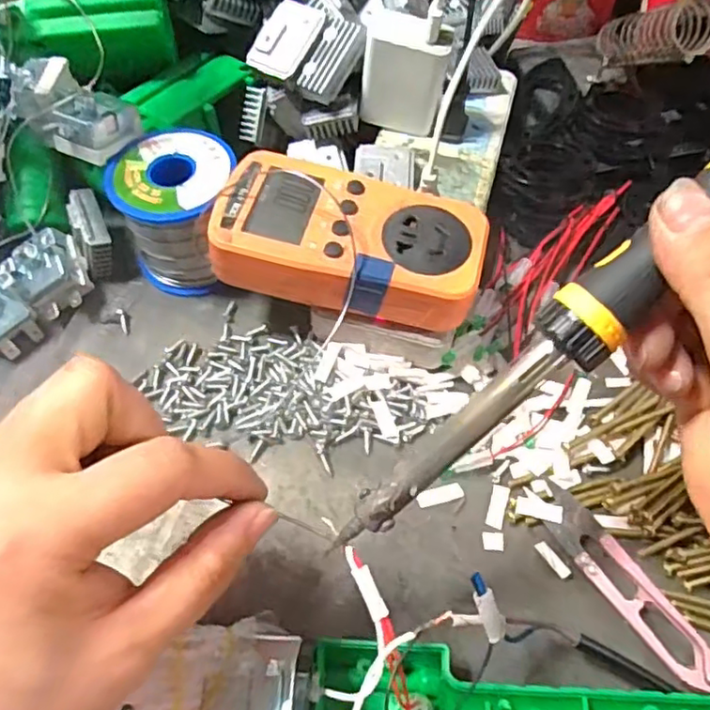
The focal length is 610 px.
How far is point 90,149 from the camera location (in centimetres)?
31.1

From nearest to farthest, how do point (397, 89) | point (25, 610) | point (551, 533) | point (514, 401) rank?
point (25, 610), point (514, 401), point (551, 533), point (397, 89)

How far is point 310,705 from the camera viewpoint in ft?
0.739

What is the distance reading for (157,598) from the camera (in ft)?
0.553

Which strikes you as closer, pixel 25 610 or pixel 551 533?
pixel 25 610

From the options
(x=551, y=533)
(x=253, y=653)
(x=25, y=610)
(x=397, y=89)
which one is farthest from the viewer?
(x=397, y=89)

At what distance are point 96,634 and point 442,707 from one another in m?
0.147

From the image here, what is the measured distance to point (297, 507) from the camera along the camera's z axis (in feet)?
0.955

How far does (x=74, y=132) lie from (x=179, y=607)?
0.246 m

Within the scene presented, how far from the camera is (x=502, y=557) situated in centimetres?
27.9

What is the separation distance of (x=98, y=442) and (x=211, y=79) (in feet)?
0.888

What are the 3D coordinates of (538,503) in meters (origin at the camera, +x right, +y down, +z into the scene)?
(0.086, 0.070, 0.286)

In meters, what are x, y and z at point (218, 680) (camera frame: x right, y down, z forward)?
(-0.050, 0.119, 0.223)

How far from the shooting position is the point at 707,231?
0.536ft

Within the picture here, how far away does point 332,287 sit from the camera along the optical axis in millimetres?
281

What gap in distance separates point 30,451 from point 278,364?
166mm

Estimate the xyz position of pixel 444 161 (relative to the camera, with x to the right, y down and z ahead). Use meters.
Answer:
(0.053, -0.115, 0.360)

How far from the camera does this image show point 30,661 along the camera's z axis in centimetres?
14.8

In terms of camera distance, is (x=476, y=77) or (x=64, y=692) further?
(x=476, y=77)

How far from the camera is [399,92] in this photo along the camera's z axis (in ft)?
1.236

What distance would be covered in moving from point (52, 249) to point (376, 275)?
17.8cm

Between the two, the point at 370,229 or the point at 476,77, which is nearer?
the point at 370,229

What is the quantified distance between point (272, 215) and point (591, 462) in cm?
19.5
